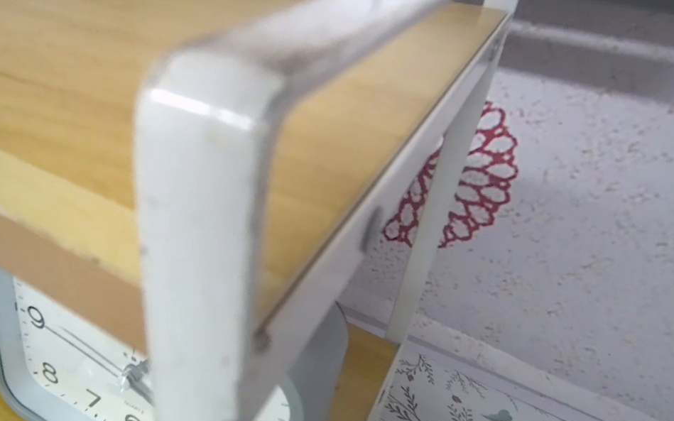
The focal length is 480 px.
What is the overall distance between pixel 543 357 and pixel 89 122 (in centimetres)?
53.3

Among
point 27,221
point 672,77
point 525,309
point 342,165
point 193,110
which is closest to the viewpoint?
point 193,110

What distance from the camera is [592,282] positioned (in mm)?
489

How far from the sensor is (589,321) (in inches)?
19.86

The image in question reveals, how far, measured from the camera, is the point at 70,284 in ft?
0.21

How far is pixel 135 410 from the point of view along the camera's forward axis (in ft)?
0.58

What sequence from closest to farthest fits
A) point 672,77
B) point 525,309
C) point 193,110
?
1. point 193,110
2. point 672,77
3. point 525,309

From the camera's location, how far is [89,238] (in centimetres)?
6.4

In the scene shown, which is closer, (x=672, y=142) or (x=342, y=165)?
(x=342, y=165)

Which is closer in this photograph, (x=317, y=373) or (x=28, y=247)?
(x=28, y=247)

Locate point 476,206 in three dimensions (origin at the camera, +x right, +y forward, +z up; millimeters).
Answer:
(126, 499, 1)

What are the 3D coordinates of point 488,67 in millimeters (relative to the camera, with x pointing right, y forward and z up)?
(52, 196, 48)

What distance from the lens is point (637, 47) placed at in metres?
0.41

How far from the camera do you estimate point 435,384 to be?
1.607ft

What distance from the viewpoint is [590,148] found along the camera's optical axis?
447mm

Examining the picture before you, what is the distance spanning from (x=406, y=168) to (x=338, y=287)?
3.4cm

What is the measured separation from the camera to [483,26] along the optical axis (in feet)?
0.62

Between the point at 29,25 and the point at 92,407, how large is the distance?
145 mm

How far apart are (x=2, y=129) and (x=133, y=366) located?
4.37 inches

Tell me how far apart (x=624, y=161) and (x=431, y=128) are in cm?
37.6

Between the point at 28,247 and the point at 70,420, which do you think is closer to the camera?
the point at 28,247

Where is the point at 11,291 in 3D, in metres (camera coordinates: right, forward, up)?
(-0.139, 0.178, -0.032)
